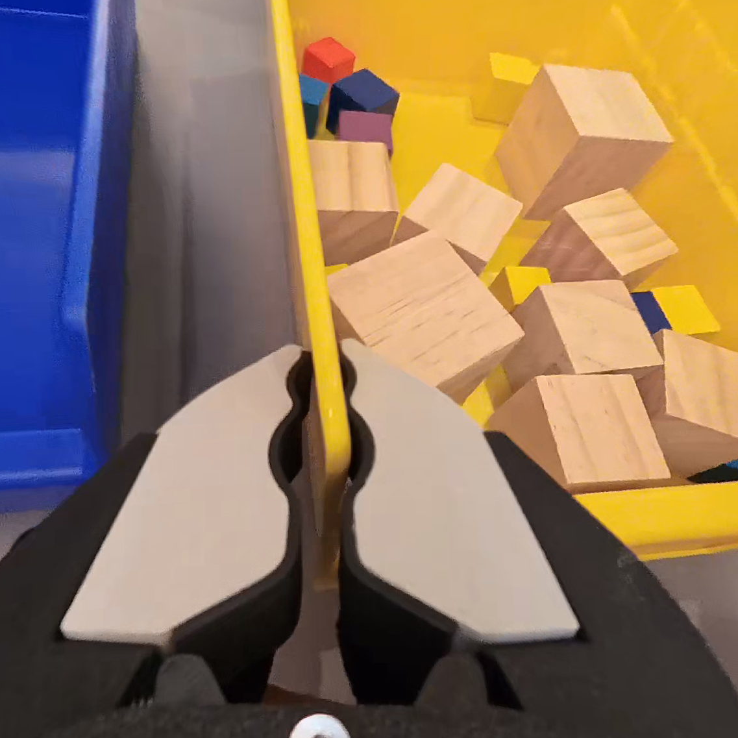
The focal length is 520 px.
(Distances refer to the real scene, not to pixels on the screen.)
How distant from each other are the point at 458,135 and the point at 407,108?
33 millimetres

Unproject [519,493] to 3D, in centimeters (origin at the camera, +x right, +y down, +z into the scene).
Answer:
(2.3, 2.0, 8.4)

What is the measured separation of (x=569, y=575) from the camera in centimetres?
7.1

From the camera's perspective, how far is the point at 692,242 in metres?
0.257

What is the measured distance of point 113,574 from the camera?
6.6 cm

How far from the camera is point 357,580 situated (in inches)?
2.70

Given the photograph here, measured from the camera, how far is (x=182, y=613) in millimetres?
62

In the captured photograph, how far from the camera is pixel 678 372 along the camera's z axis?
20.2cm

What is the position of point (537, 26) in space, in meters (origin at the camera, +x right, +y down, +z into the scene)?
(0.091, -0.190, 0.309)

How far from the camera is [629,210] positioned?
0.241 meters

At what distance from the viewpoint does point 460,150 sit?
300mm

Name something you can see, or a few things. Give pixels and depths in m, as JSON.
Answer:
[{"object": "red cube", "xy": [328, 59], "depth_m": 0.278}]

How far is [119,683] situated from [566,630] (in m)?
0.052
